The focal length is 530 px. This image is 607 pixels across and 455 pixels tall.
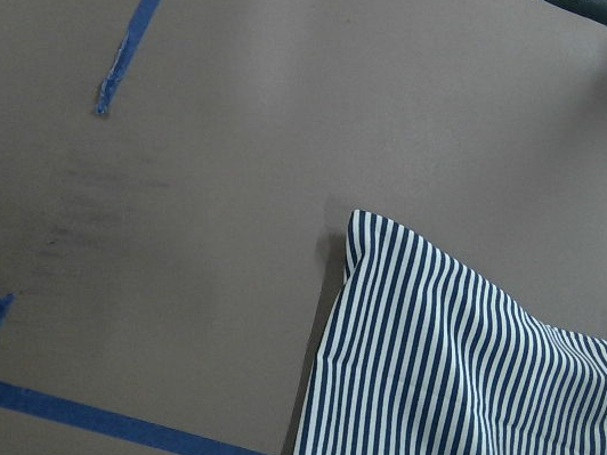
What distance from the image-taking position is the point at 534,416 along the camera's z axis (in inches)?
12.19

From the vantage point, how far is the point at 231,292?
27.9cm

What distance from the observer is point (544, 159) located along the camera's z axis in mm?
387

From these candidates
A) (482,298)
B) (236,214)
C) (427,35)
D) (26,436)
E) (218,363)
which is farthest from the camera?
(427,35)

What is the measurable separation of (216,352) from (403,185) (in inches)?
6.22

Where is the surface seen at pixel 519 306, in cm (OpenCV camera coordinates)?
(13.7, 5.0, 33.7)

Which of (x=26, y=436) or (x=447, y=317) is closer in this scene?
(x=26, y=436)

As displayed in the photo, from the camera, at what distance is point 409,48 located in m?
0.380

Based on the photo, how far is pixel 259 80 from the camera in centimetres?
32.9

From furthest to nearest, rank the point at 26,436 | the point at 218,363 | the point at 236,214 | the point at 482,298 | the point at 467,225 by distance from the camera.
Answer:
the point at 467,225, the point at 482,298, the point at 236,214, the point at 218,363, the point at 26,436

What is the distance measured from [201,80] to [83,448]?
0.674ft

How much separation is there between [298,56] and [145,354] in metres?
0.207

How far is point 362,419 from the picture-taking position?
0.276 m

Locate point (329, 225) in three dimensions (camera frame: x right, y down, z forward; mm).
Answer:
(15, -1, 312)

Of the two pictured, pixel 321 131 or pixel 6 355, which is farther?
pixel 321 131

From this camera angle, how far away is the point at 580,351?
0.339 metres

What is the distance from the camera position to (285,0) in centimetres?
35.7

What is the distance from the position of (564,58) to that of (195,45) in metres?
0.300

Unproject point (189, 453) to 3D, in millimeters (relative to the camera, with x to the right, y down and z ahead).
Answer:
(-53, 106, 247)

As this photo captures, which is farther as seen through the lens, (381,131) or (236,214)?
(381,131)

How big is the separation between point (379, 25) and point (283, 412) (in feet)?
0.880

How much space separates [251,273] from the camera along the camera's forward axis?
0.939 feet

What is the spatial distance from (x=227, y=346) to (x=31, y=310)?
9.3cm
